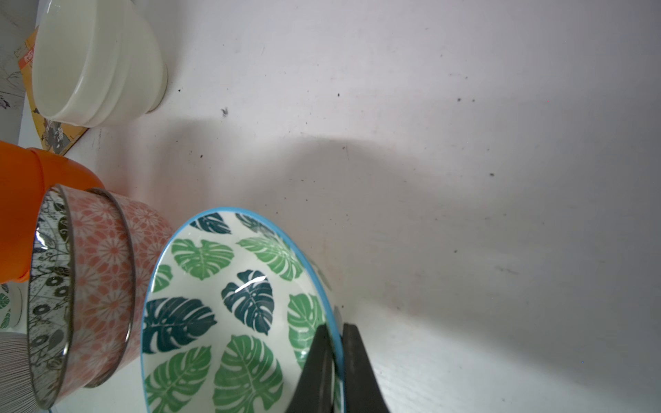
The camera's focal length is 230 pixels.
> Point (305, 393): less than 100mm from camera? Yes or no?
yes
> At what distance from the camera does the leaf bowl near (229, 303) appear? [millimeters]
144mm
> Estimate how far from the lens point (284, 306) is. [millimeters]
141mm
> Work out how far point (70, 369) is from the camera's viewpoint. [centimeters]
11.0cm
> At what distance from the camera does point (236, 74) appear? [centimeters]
18.2cm
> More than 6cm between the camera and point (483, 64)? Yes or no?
yes
